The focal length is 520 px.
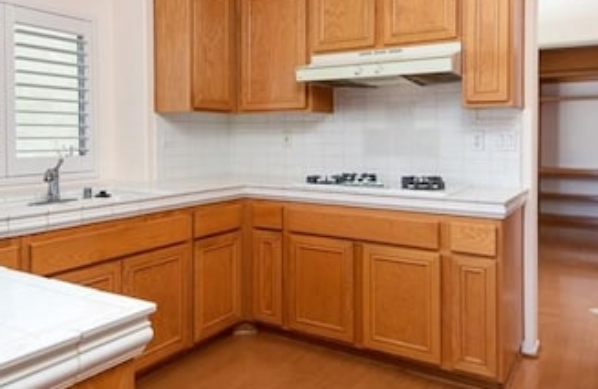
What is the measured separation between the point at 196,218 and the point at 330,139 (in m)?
1.19

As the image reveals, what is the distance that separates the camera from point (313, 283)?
10.1 ft

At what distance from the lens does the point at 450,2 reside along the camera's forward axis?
109 inches

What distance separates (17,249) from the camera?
2037mm

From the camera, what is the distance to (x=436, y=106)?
3256 millimetres

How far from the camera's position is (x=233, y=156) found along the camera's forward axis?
4056 mm

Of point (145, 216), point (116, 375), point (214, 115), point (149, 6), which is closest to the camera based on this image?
point (116, 375)

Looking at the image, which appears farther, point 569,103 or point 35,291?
point 569,103

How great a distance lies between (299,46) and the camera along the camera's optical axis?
10.8 feet

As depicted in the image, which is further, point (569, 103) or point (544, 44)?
point (569, 103)

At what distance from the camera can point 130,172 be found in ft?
11.0

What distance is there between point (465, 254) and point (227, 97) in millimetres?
1826

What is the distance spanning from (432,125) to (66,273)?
2236 mm

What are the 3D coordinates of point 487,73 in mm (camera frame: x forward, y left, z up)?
(2748, -977, 642)

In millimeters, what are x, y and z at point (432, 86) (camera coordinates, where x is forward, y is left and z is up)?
(3246, -819, 681)

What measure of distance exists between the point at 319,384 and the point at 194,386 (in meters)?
0.61

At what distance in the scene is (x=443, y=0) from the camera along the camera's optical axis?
279cm

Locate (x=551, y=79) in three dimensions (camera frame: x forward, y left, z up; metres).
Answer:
(6.91, -3.27, 1.53)

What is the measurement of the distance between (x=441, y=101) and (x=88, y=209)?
214 centimetres

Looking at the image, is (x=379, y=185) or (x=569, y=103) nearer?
(x=379, y=185)

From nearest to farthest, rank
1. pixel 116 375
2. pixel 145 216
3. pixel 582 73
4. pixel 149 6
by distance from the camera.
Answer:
1. pixel 116 375
2. pixel 145 216
3. pixel 149 6
4. pixel 582 73

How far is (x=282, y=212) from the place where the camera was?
3115mm

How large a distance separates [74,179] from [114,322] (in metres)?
2.59
